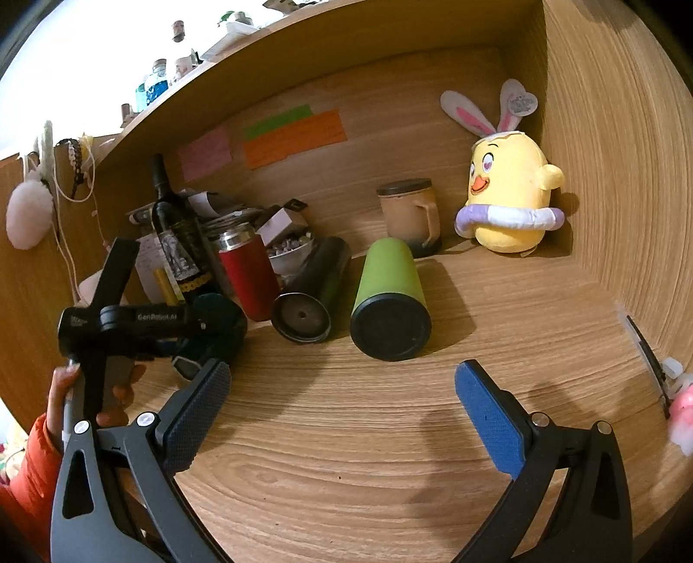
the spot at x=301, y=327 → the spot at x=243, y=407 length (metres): 0.11
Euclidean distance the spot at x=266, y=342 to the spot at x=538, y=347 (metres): 0.28
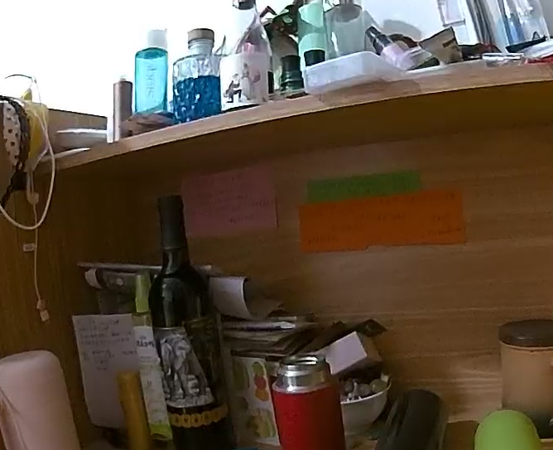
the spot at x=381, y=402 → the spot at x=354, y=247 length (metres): 0.20
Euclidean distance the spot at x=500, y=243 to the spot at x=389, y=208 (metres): 0.14
